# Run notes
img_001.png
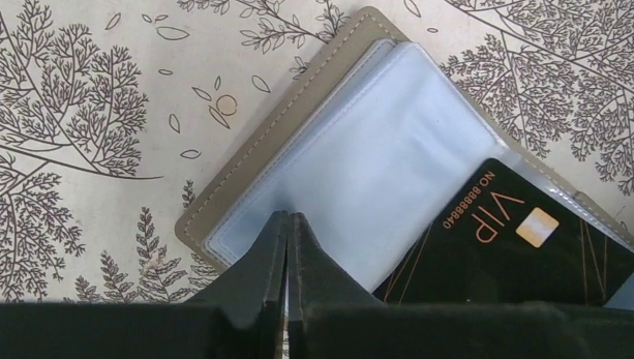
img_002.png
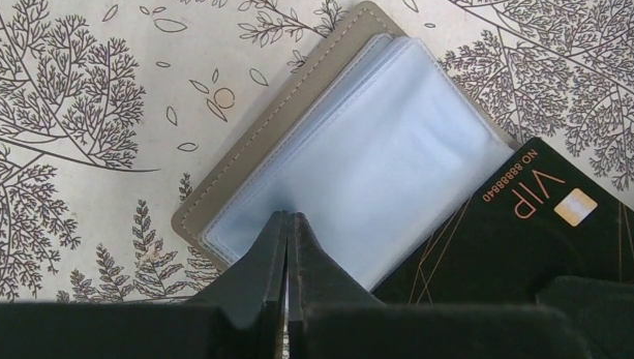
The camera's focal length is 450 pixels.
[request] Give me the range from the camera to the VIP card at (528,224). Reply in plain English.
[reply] In camera coordinates, the VIP card at (528,224) has a depth of 153 millimeters.
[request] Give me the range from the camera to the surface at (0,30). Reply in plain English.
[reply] In this image, the depth of the surface at (0,30) is roughly 145 millimeters.
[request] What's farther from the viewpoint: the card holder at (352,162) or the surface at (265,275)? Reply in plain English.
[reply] Comparing how far the card holder at (352,162) and the surface at (265,275) are from the camera, the farther is the card holder at (352,162).
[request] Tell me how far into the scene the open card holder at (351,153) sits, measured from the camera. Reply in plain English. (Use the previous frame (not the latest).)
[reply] The distance from the camera to the open card holder at (351,153) is 152 millimeters.
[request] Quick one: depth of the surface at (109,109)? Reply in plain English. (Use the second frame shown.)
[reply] Relative to the camera, the surface at (109,109) sits at a depth of 150 millimeters.
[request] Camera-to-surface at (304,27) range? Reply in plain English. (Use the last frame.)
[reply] Along the camera's viewing axis, the surface at (304,27) is 158 millimeters out.
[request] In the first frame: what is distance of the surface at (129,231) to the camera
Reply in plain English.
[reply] The depth of the surface at (129,231) is 152 millimeters.
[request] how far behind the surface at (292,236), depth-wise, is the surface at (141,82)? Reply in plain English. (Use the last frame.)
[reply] Taking the surface at (292,236) as the reference, the surface at (141,82) is farther away by 31 millimeters.
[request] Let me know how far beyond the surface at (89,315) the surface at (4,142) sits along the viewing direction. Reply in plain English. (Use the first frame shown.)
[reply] The depth of the surface at (4,142) exceeds that of the surface at (89,315) by 115 millimeters.
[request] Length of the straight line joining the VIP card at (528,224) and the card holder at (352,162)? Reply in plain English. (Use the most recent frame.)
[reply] As the crow flies, the VIP card at (528,224) to the card holder at (352,162) is 62 millimeters.
